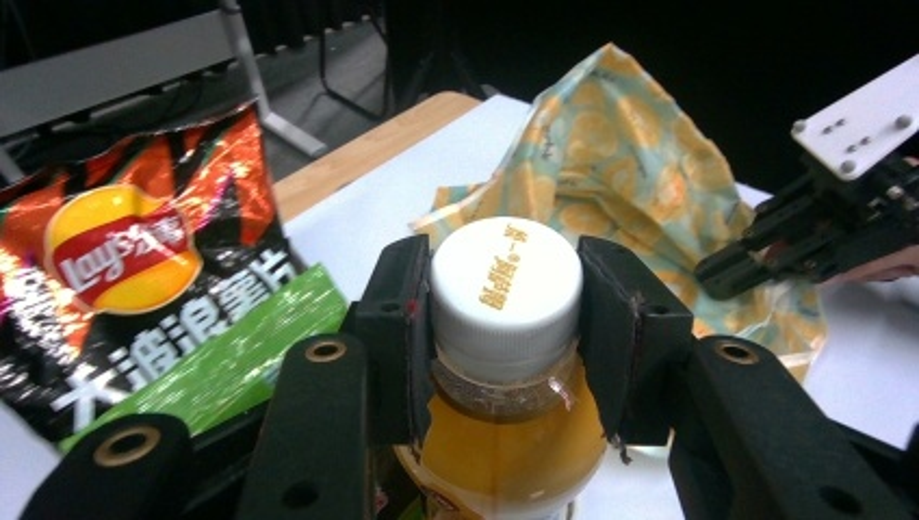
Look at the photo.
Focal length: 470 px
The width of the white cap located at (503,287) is 2.8 cm.
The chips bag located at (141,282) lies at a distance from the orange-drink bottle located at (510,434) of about 17.7 cm.
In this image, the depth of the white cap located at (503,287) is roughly 9.2 cm.
